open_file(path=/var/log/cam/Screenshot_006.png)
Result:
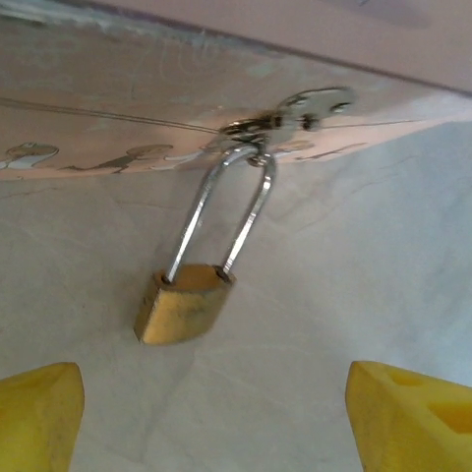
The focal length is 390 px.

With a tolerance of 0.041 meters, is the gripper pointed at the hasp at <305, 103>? nope
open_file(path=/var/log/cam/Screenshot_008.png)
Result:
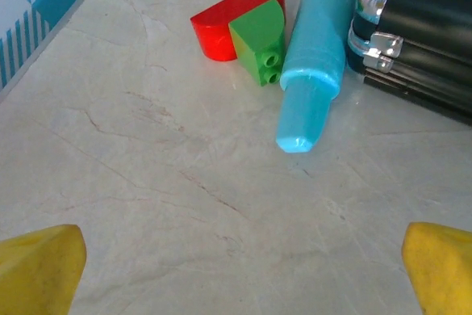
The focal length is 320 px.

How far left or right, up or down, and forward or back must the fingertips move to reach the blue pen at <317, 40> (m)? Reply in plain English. Should be 0.039 meters to the right, 0.039 meters up and 0.096 meters forward.
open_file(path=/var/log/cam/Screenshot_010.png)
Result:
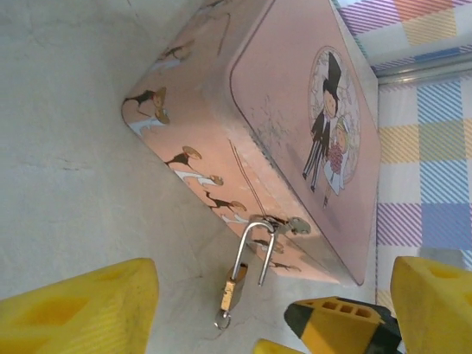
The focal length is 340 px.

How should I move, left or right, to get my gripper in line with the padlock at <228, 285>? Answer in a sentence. I'd say left.
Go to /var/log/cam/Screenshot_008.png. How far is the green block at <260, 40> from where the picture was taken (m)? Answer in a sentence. Its depth is about 0.172 meters.
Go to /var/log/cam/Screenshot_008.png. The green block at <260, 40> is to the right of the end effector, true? yep
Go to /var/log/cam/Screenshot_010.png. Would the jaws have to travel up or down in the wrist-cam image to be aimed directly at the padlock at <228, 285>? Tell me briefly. Down, toward the padlock at <228, 285>.
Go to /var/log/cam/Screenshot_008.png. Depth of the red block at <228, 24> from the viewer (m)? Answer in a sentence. I'd say 0.180 meters.
